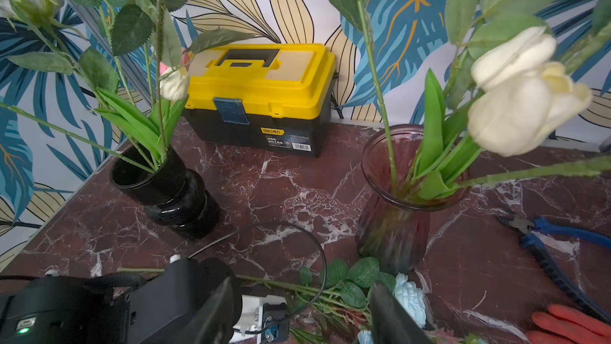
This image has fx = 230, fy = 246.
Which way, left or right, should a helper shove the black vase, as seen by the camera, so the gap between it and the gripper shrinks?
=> right
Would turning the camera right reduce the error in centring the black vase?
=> no
